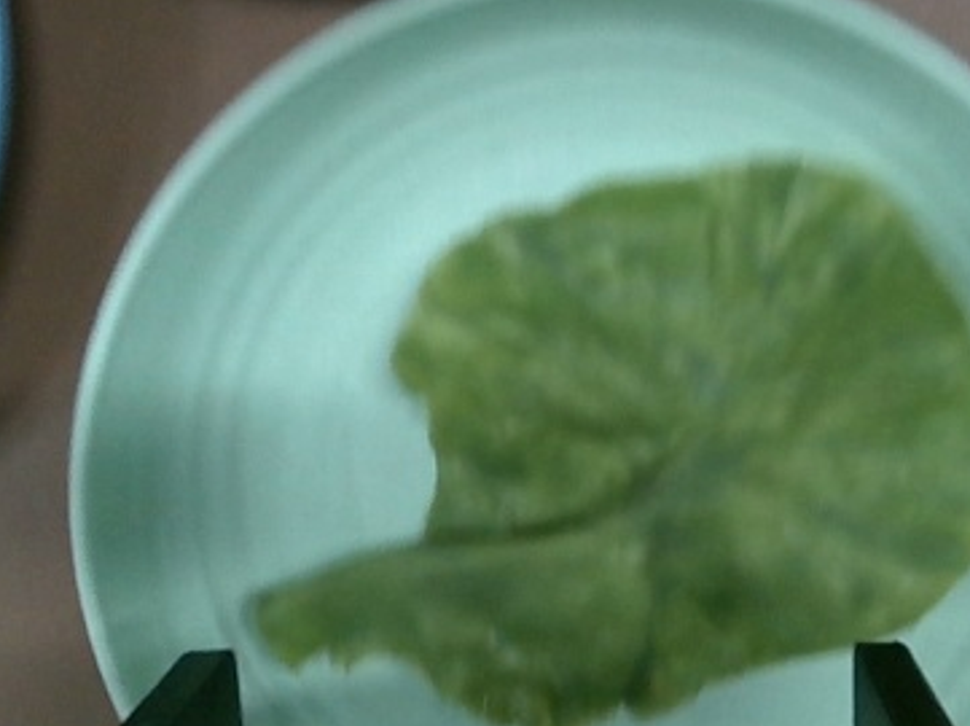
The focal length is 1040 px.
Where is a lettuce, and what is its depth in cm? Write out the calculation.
Pixel: (694, 439)
Edges: (527, 213), (694, 695)
Size in the image = sqrt((694 - 527)^2 + (695 - 213)^2) = 510 px
True size ≈ 9.8 cm
Depth = focal length * true size / size in the image = 1040 * 9.8 / 510 = 20.0 cm
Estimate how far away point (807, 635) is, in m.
0.198
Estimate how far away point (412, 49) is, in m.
0.180
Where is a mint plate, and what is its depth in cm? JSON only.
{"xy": [184, 332], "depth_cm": 18.6}
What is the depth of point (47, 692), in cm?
21.4
